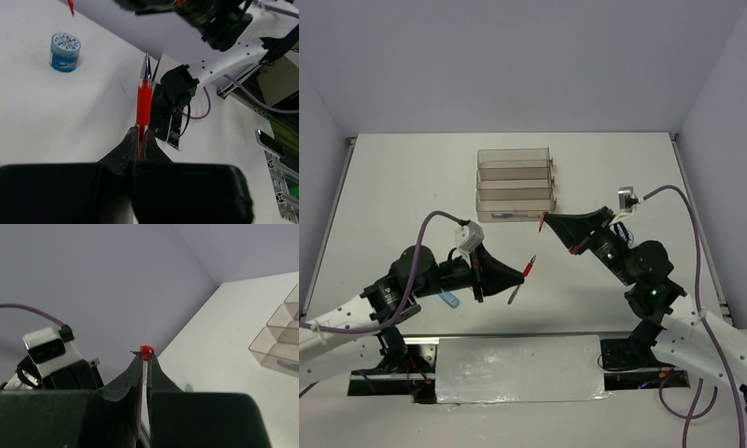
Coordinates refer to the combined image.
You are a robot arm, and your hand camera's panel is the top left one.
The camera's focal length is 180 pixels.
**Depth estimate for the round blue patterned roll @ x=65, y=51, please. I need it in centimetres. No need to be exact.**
41 cm

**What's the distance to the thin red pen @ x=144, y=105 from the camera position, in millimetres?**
134 mm

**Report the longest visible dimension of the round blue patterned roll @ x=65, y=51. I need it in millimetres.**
92 mm

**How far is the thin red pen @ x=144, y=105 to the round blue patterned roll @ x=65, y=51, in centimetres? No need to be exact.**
36 cm

